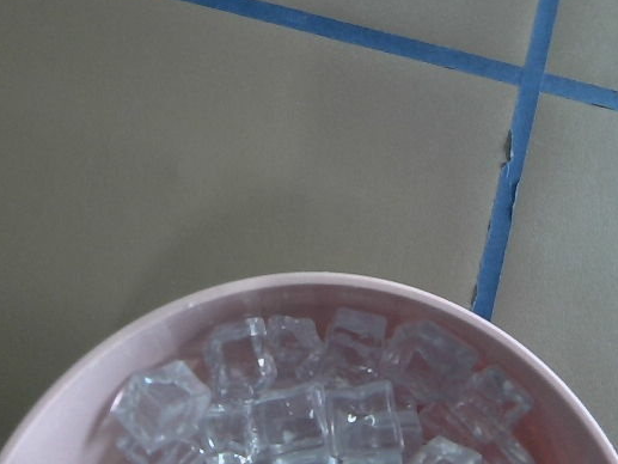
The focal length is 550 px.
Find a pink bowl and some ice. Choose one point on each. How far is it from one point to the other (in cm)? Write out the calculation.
Pink bowl: at (61, 444), depth ~ 18.0 cm
Ice: at (159, 406), depth ~ 19.7 cm
Offset across the image ~ 2.8 cm
Depth offset = 19.7 - 18.0 = 1.7 cm
Straight-line distance = sqrt(offset across the image**2 + depth offset**2) = sqrt(2.8**2 + 1.7**2) = 3.3 cm
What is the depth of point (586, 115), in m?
0.27
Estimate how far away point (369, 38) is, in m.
0.28
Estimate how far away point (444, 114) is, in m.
0.27
